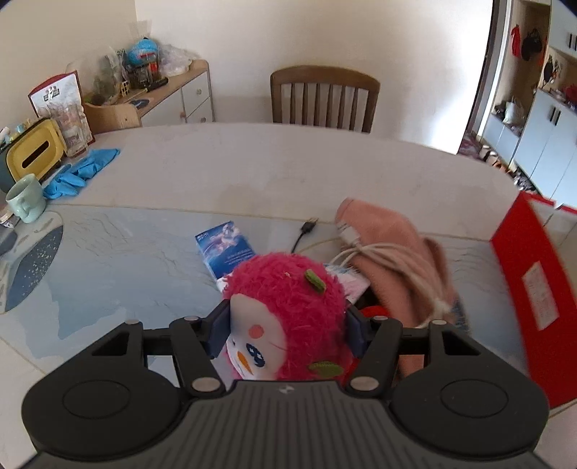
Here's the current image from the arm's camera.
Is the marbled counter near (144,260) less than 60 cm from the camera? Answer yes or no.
Yes.

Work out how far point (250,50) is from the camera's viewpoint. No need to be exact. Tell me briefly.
The image puts point (250,50) at a depth of 100 cm.

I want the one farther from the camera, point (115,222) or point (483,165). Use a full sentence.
Of the two, point (115,222) and point (483,165), the farther is point (483,165).

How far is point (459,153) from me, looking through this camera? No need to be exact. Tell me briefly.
The image puts point (459,153) at a depth of 220 cm.

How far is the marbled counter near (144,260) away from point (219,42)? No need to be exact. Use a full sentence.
A string stretched from the marbled counter near (144,260) to point (219,42) would measure 114 cm.

